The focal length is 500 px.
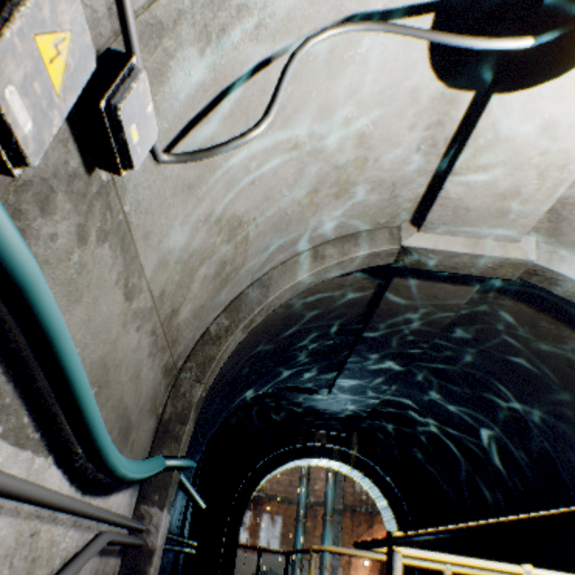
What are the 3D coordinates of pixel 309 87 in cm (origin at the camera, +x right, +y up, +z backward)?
(10, 103, -276)

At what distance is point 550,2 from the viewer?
9.06ft

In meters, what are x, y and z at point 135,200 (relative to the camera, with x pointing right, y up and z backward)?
(-0.64, 0.35, -2.04)

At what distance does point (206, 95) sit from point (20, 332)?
1313mm

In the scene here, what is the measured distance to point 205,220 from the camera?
2.82m

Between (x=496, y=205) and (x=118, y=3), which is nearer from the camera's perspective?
(x=118, y=3)

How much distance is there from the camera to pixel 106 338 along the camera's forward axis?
2.10 metres

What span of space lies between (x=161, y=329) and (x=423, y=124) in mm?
2154

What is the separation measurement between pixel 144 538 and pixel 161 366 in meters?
1.14

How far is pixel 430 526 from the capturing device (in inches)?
382

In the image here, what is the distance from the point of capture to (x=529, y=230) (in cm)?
425

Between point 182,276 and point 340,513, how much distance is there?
22.9 metres

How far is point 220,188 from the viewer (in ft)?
9.06

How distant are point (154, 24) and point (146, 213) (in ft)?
2.43

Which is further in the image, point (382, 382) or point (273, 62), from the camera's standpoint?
point (382, 382)

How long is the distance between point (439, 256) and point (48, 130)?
12.3ft

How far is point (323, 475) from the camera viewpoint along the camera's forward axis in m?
24.1

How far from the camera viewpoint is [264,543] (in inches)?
885

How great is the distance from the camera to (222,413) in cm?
615

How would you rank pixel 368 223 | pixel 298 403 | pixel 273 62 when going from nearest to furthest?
1. pixel 273 62
2. pixel 368 223
3. pixel 298 403

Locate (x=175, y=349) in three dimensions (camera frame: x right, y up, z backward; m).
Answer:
(-0.78, -0.44, -3.35)

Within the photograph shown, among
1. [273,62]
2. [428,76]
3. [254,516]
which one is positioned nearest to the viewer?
[273,62]

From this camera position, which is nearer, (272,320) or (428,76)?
(428,76)
